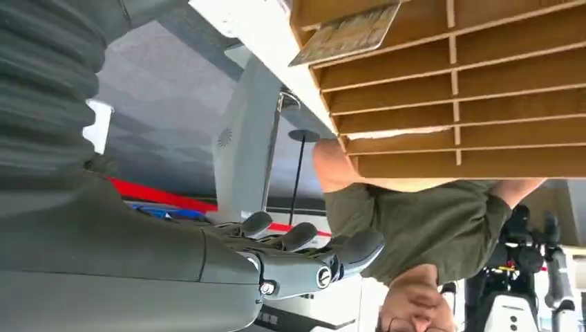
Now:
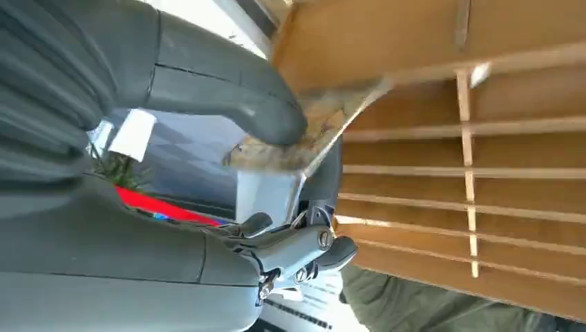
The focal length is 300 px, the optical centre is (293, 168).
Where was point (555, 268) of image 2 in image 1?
[514, 140]
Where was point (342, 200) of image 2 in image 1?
[349, 118]
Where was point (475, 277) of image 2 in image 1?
[459, 164]
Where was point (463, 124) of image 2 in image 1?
[449, 30]
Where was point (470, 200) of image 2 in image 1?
[455, 94]
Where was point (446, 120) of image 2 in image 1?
[438, 29]
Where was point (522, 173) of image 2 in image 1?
[491, 62]
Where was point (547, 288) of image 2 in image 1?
[508, 161]
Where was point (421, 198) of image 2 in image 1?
[418, 101]
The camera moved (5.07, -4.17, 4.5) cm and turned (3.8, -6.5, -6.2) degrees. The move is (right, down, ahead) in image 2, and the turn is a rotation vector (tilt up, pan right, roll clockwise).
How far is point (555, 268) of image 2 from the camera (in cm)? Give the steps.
Match in image 1: (514, 140)
Lens distortion: small
Without the rotation = (514, 140) rotated by (-3.8, 6.5, 6.2) degrees = (572, 186)
Disparity in y = 186 − 268 = -82 px
Pixels from centre = 186 − 168 = 18 px
Depth = (focal length × move down − pixels from centre × move ahead) ÷ disparity = (300 × (-4.17) − 18 × 4.5) ÷ (-82) = (-1251 − 81) ÷ (-82) = -1332 ÷ (-82) = 16.2 cm
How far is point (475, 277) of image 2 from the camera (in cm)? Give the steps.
Match in image 1: (459, 164)
Lens distortion: small
Without the rotation = (459, 164) rotated by (-3.8, 6.5, 6.2) degrees = (506, 206)
Disparity in y = 206 − 277 = -71 px
Pixels from centre = 206 − 168 = 38 px
Depth = (focal length × move down − pixels from centre × move ahead) ÷ disparity = (300 × (-4.17) − 38 × 4.5) ÷ (-71) = (-1251 − 171) ÷ (-71) = -1422 ÷ (-71) = 20.0 cm
